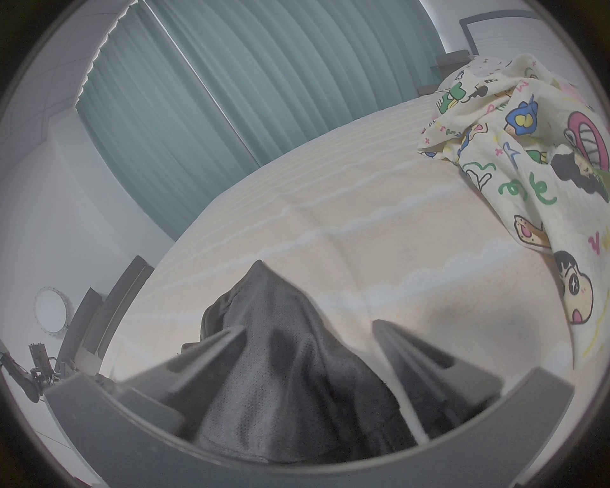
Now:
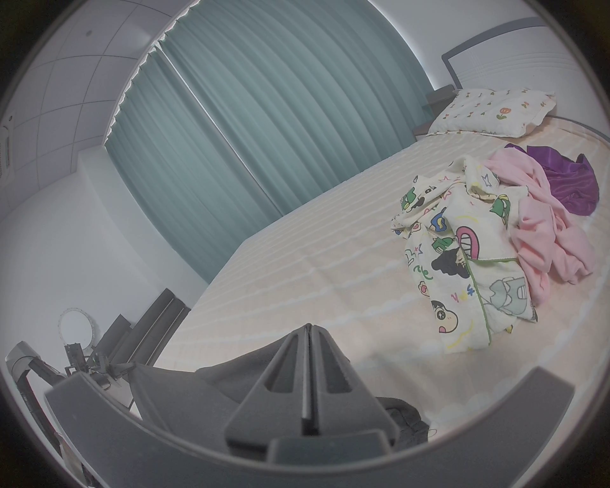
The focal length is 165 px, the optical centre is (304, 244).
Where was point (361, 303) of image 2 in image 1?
[391, 261]
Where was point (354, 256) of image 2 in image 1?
[360, 184]
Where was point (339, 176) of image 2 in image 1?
[330, 127]
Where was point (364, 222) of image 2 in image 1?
[369, 148]
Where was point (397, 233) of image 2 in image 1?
[430, 154]
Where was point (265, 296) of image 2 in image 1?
[215, 253]
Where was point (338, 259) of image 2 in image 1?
[331, 190]
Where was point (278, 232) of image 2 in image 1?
[252, 180]
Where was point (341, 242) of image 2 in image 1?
[334, 172]
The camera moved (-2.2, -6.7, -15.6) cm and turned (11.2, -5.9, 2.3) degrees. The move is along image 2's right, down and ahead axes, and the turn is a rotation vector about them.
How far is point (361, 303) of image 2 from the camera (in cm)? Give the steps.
In image 1: (391, 261)
Lens distortion: too large to triangulate
Depth by eye ≈ 24.8 cm
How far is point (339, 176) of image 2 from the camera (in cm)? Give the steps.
In image 1: (330, 127)
Lens distortion: too large to triangulate
Depth by eye ≈ 130.1 cm
